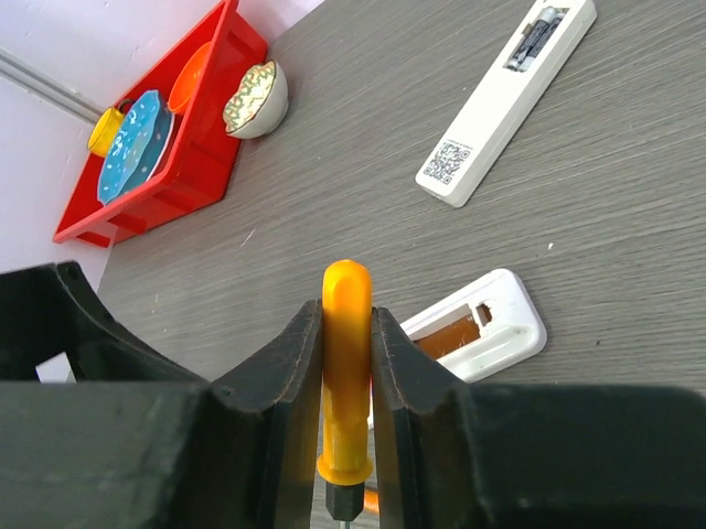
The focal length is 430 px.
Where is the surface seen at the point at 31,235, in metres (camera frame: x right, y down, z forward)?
(-0.543, -0.049, 0.718)

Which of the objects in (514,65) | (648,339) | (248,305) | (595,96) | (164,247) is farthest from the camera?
(164,247)

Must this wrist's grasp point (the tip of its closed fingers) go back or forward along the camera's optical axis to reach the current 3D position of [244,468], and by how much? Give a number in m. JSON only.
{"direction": "back", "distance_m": 0.099}

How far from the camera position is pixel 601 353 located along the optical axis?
0.20 m

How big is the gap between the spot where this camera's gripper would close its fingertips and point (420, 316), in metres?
0.11

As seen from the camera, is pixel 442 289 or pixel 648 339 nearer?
pixel 648 339

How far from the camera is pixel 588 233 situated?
8.76 inches

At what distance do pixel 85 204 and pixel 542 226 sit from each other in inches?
30.72

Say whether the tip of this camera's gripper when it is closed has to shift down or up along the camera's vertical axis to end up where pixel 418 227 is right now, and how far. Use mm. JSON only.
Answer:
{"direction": "up", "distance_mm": 43}

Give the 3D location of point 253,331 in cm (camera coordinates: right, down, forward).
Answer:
(-9.0, 6.0, 38.4)

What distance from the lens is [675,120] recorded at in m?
0.21

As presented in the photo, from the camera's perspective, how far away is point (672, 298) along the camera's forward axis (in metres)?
0.19

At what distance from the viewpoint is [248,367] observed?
89 mm

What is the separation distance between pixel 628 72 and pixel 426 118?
0.14 metres

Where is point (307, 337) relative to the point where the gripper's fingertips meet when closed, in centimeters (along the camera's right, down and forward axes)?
(-0.9, 0.1, -4.1)

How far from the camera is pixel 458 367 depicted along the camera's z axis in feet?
0.73

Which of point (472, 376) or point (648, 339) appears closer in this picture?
point (648, 339)

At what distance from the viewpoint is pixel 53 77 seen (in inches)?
30.31

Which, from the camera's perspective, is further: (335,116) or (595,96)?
(335,116)

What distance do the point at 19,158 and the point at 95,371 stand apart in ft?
2.29

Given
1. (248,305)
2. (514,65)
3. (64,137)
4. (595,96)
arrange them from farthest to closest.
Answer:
(64,137) → (248,305) → (514,65) → (595,96)

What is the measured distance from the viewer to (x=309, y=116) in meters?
0.46

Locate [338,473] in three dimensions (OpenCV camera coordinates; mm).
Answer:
(-5, 68, 140)

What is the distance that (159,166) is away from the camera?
2.000ft

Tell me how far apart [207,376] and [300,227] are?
0.17 meters

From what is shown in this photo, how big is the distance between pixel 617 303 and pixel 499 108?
136 mm

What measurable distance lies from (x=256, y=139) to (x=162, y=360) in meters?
0.35
